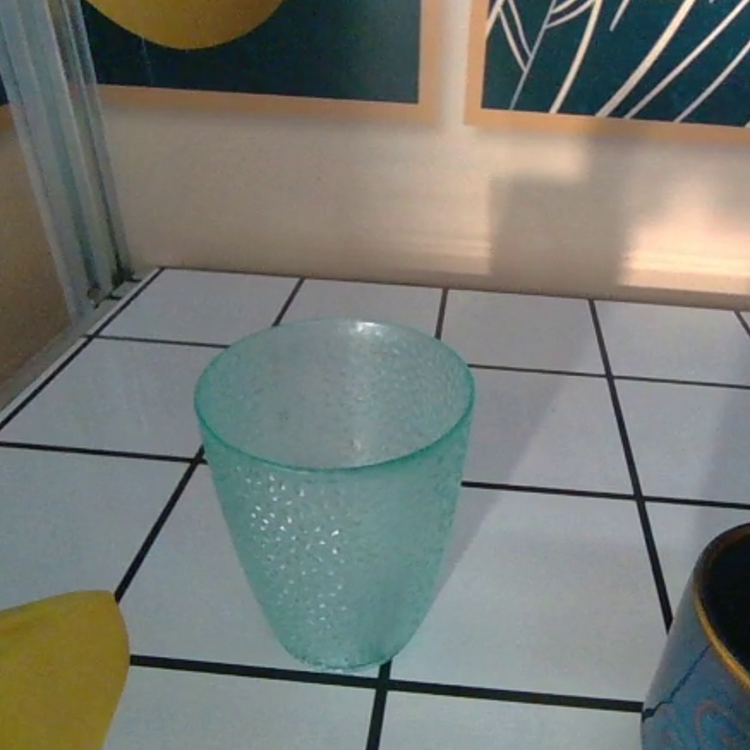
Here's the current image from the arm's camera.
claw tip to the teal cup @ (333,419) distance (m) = 0.134
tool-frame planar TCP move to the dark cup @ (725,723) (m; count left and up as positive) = [-0.059, -0.061]
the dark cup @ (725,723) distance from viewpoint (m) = 0.148
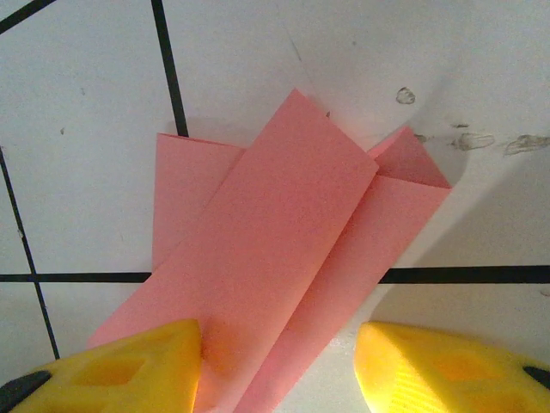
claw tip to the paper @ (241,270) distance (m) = 0.021
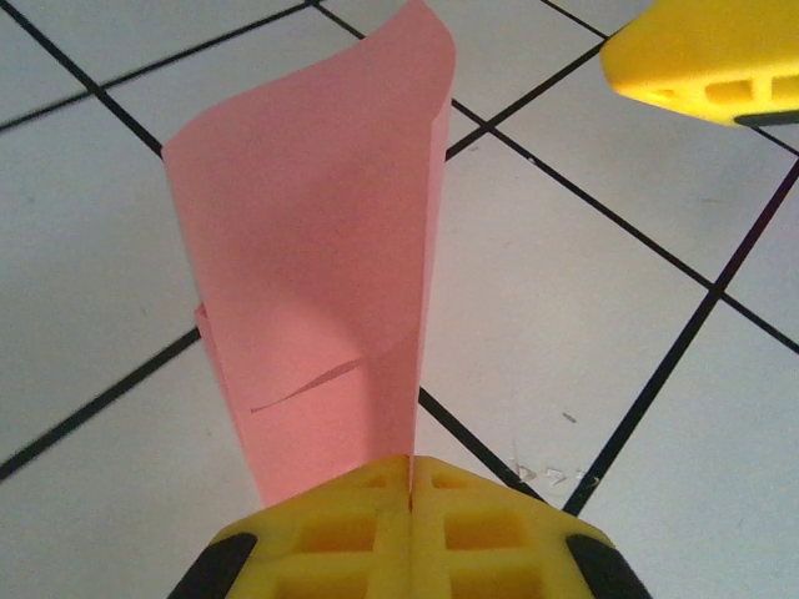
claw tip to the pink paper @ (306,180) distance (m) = 0.102
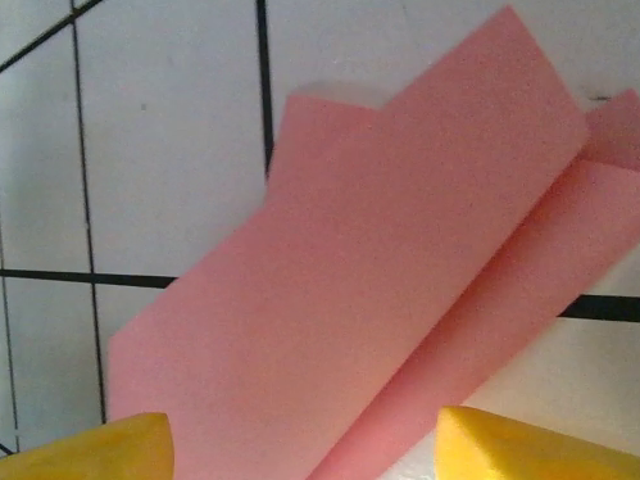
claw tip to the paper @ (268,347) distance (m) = 0.036
